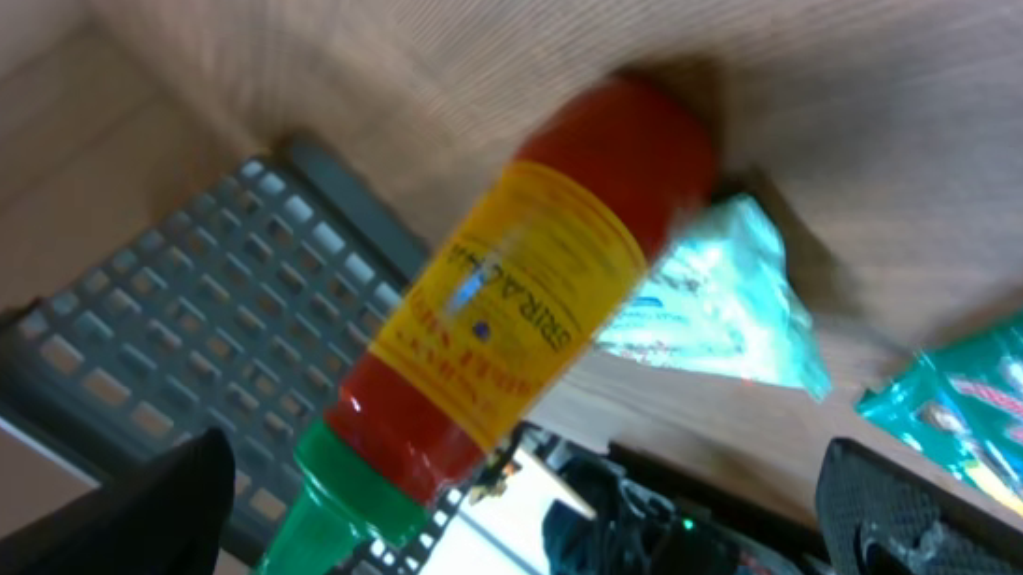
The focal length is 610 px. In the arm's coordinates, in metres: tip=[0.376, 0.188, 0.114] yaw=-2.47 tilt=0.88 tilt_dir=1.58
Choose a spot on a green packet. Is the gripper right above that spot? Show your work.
Green packet: at (1007, 404)
Spot straight below the gripper: (838, 20)
Error right in the image ~ 0.099 m
Error up in the image ~ -0.084 m
Image right, in the arm's axes = (cos(yaw), sin(yaw)) = (cos(-2.47), sin(-2.47)) = (-0.783, -0.622)
Image up, in the arm's axes = (-sin(yaw), cos(yaw)) = (0.622, -0.783)
Move = error right * image right + error up * image up = 0.099 * (-0.783, -0.622) + (-0.084) * (0.622, -0.783) = (-0.130, 0.004) m
New position = tip + move = (0.376, 0.188) + (-0.130, 0.004) = (0.246, 0.192) m
Distance to move = sqrt((-0.130)**2 + 0.004**2) = 0.130 m
Lined up (within 0.02 m)? 0.130 >= 0.02, so no
